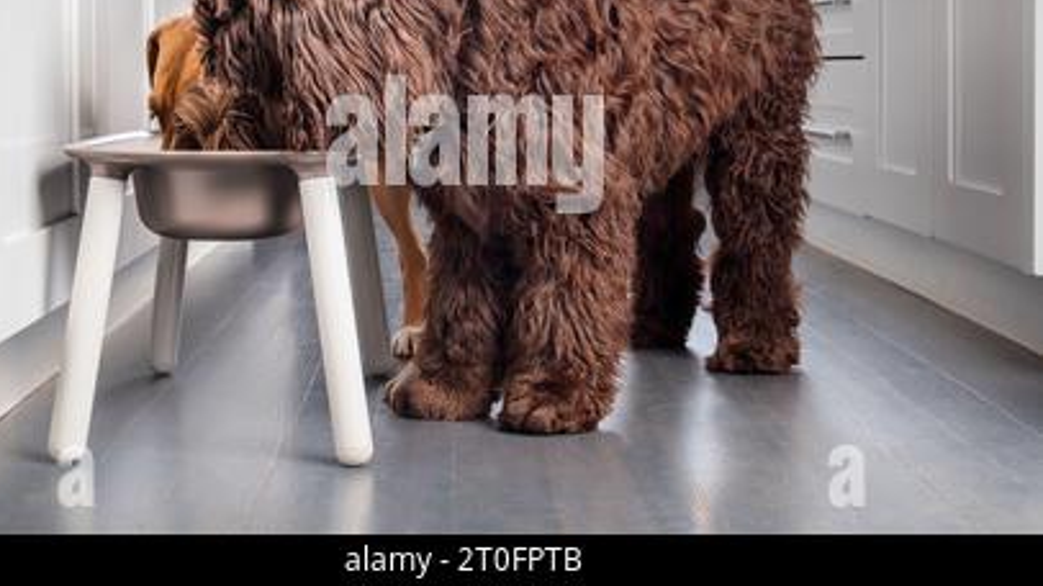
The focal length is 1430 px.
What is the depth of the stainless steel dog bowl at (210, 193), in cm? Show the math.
Opposite edges: (72, 143), (324, 176)
Actual size ≈ 29.7 cm
Apparent size = √((324 - 72)² + (176 - 143)²) = 254 px
Depth = focal length · actual size / apparent size = 1430 · 29.7 / 254 = 167.2 cm
